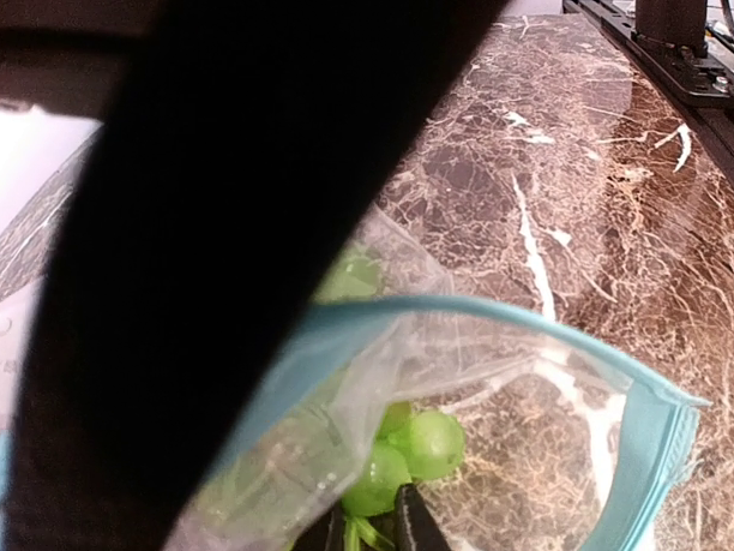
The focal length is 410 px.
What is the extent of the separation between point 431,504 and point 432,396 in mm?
34

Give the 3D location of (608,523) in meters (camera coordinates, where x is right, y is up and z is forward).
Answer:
(0.066, -0.067, 0.084)

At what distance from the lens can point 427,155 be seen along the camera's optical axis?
218mm

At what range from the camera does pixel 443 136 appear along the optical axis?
0.750ft

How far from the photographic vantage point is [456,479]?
0.107m

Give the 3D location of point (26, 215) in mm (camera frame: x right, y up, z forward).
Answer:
(-422, 75, 386)

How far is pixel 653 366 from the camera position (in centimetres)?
11.0

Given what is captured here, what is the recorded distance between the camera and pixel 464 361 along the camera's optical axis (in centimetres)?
13.1

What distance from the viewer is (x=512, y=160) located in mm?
197

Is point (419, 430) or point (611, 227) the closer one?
point (419, 430)

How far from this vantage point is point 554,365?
0.122 meters

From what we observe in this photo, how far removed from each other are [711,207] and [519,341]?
121 millimetres

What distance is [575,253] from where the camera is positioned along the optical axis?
0.149 meters

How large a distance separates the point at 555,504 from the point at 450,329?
6.8 centimetres

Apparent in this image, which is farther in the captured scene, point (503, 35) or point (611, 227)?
point (503, 35)

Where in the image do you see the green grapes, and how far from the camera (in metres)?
[417, 447], 0.094 metres

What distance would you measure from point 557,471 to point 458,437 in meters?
0.034

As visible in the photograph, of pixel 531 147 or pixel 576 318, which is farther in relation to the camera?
pixel 531 147
